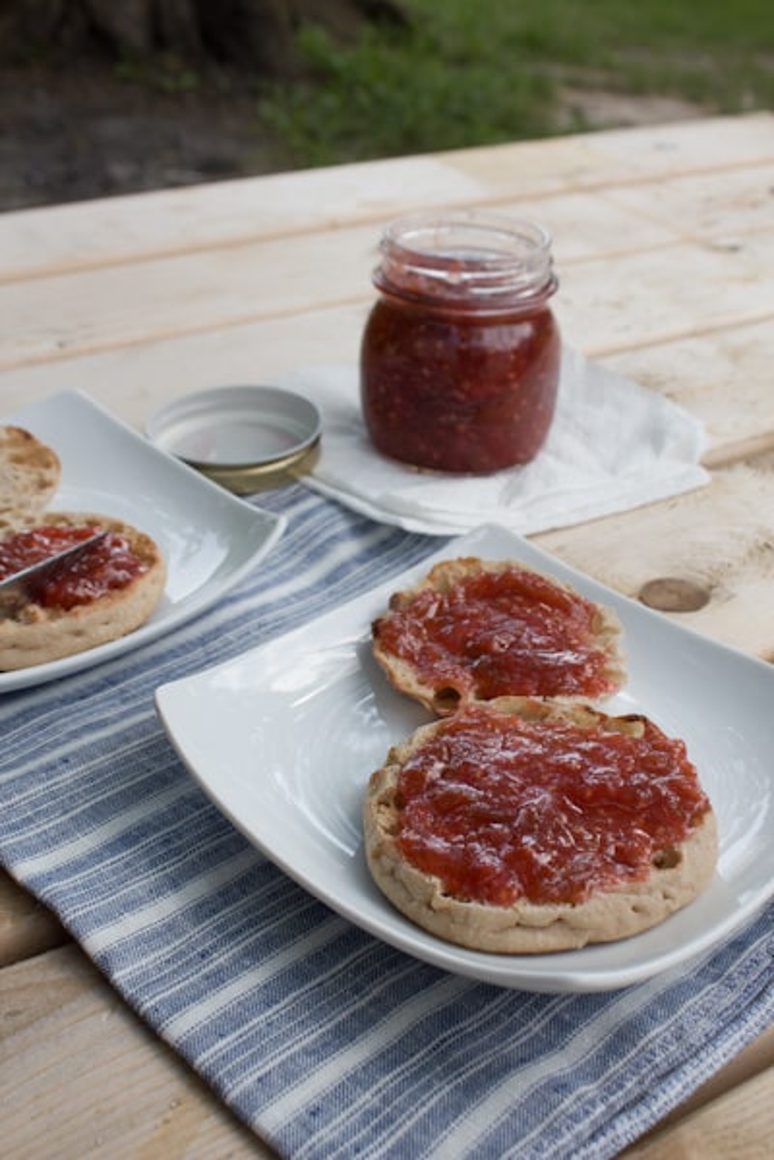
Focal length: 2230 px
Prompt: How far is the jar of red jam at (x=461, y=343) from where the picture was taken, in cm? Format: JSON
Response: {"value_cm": 84.5}

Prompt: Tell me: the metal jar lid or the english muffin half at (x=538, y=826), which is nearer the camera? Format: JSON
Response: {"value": "english muffin half"}

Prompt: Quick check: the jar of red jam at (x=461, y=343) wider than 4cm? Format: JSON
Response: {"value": true}

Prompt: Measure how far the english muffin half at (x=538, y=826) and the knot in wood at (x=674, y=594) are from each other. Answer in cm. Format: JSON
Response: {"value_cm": 18.7}

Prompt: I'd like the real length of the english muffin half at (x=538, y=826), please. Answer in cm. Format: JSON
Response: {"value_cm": 10.1}

